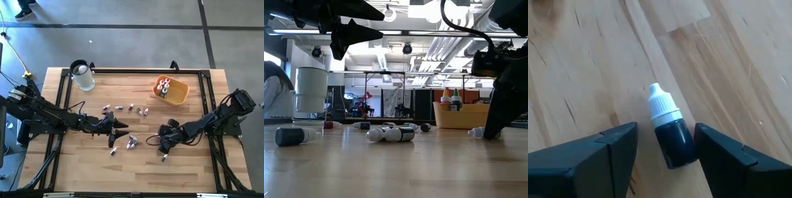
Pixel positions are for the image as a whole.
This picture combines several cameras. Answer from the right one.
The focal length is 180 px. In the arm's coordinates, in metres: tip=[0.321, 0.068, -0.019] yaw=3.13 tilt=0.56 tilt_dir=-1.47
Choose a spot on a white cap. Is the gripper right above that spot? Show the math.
White cap: at (663, 104)
Spot straight below the gripper: (669, 129)
Gap right in the picture ≈ -0.004 m
Gap up in the picture ≈ 0.012 m
Picture right, in the arm's axes = (cos(yaw), sin(yaw)) = (cos(3.13), sin(3.13)) = (-1.000, 0.012)
Picture up, in the arm's axes = (-sin(yaw), cos(yaw)) = (-0.012, -1.000)
Move = gap right · picture right + gap up · picture up = -0.004 · (-1.000, 0.012) + 0.012 · (-0.012, -1.000) = (0.004, -0.012) m
New position = tip + move = (0.321, 0.068) + (0.004, -0.012) = (0.325, 0.056) m
Length of the move = √(0.004² + (-0.012)²) = 0.013 m
Lined up (within 0.02 m)? 0.013 < 0.02, so yes
